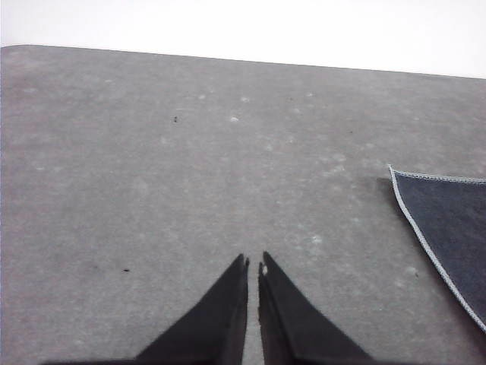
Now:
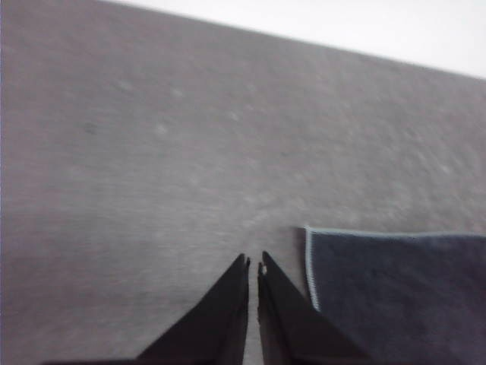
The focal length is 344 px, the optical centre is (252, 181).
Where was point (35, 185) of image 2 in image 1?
[133, 149]
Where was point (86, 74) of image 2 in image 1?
[171, 92]
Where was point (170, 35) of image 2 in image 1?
[235, 71]
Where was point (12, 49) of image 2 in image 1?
[113, 82]
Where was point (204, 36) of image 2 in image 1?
[263, 70]
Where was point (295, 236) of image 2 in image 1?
[377, 183]
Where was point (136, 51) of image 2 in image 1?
[208, 80]
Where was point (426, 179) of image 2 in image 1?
out of view
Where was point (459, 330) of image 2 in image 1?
out of view
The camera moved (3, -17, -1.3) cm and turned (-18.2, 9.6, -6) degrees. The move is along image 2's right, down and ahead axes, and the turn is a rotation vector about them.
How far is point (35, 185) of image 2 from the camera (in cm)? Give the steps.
Match in image 1: (133, 149)
Lens distortion: small
Corrected for the turn = (133, 149) rotated by (18.2, -9.6, 6) degrees = (59, 5)
Shift in y = 5 - 185 = -180 px
Pixels from centre = 5 - 181 = -176 px
Depth = (focal length * move down - pixels from centre * move ahead) / shift = (344 * (-17) - (-176) * (-1.3)) / (-180) = (-5848 - 228.8) / (-180) = -6076.8 / (-180) = 33.8 cm
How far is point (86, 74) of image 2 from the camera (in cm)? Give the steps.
Match in image 1: (171, 92)
Lens distortion: small
Corrected for the turn = (171, 92) rotated by (18.2, -9.6, 6) degrees = (107, -64)
Shift in y = -64 - 74 = -138 px
Pixels from centre = -64 - 181 = -245 px
Depth = (focal length * move down - pixels from centre * move ahead) / shift = (344 * (-17) - (-245) * (-1.3)) / (-138) = (-5848 - 318.5) / (-138) = -6166.5 / (-138) = 44.7 cm
